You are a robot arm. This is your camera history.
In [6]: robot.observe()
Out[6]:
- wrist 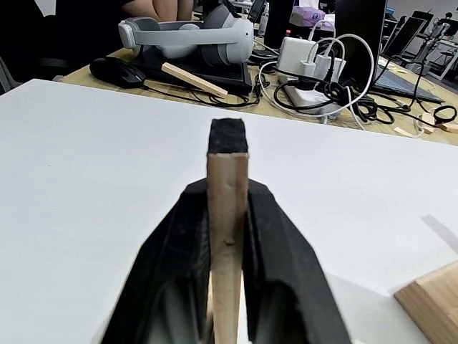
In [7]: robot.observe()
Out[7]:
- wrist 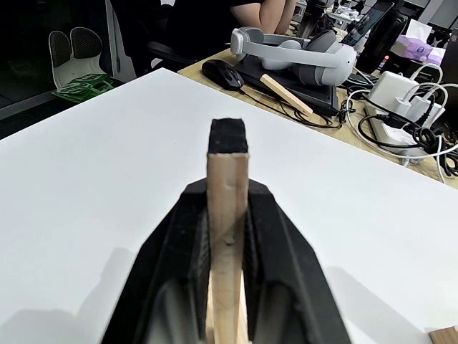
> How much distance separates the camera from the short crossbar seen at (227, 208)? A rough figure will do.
It's 0.07 metres away.
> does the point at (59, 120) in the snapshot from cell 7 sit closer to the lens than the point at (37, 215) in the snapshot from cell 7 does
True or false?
False.
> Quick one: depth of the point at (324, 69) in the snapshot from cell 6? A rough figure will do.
The depth is 0.48 metres.
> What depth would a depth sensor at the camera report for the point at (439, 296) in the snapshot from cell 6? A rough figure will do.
0.15 metres.
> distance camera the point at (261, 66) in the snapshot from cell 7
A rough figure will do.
I'd estimate 0.58 metres.
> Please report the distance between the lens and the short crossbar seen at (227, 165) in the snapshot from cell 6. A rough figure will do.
About 0.06 metres from the camera.
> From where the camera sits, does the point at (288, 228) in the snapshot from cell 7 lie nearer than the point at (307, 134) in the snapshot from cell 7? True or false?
True.
